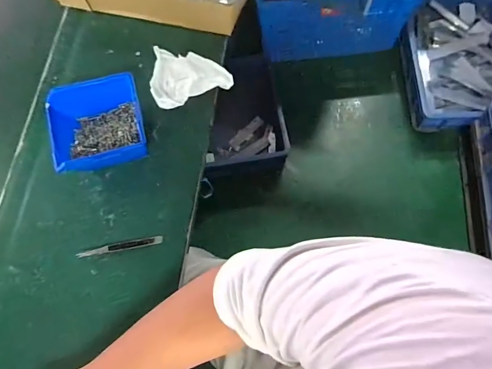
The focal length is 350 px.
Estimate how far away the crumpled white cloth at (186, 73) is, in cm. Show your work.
Edge pixels: (149, 80), (233, 80)
True size across the view ≈ 13.4 cm
Apparent size = 233 - 149 = 84 px
Distance = focal length · true size / apparent size = 350 · 13.4 / 84 = 55.8 cm
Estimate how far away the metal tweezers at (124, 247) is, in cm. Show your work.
Edge pixels: (75, 254), (163, 239)
True size across the view ≈ 12.5 cm
Apparent size = √((163 - 75)² + (254 - 239)²) = 89 px
Distance = focal length · true size / apparent size = 350 · 12.5 / 89 = 49.2 cm
